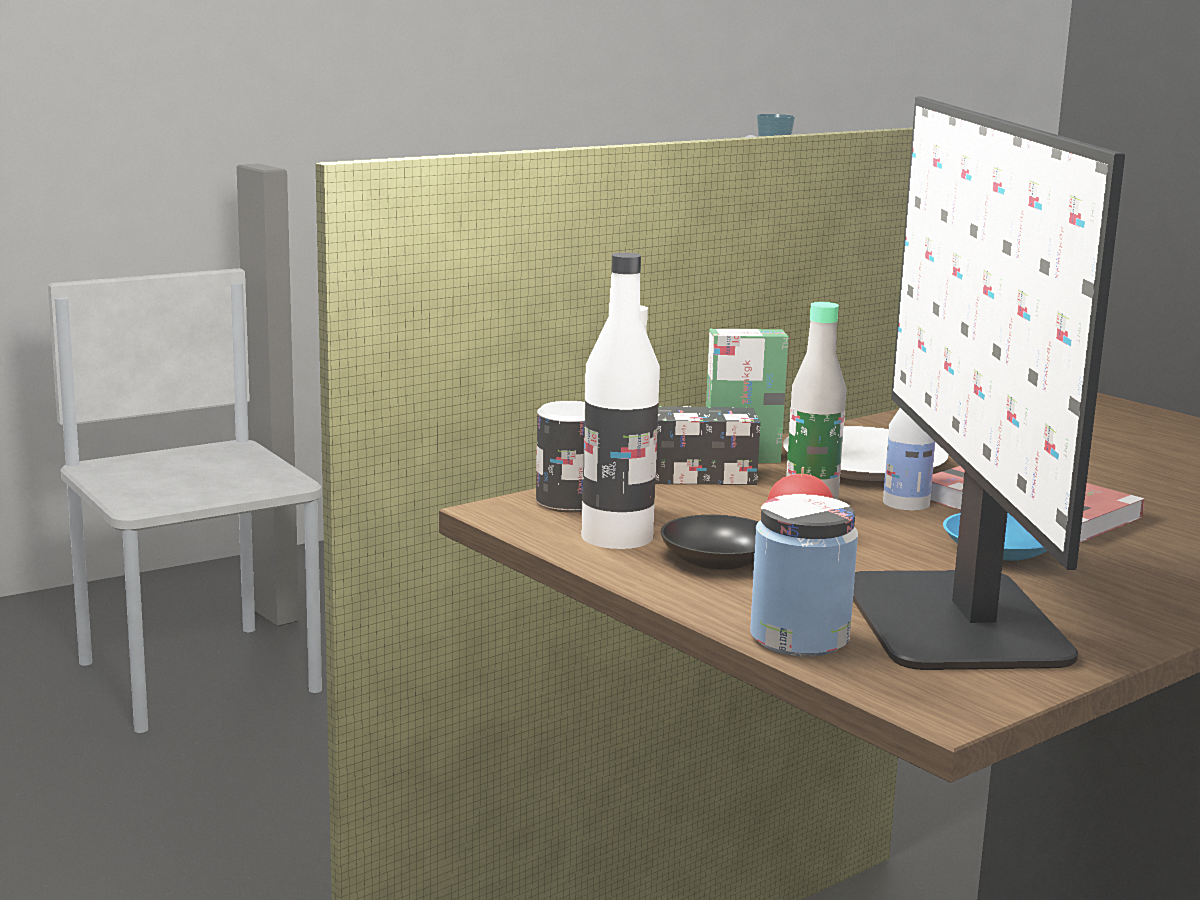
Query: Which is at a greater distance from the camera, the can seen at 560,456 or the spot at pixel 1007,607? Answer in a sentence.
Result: The can seen at 560,456 is further.
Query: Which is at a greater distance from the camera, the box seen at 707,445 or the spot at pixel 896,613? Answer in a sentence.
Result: The box seen at 707,445 is further.
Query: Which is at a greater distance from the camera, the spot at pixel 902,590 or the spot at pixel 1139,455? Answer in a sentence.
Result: The spot at pixel 1139,455 is further.
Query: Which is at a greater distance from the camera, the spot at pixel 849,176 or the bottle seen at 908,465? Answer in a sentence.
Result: The spot at pixel 849,176 is further.
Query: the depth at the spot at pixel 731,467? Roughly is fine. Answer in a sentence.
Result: It's 1.9 m away.
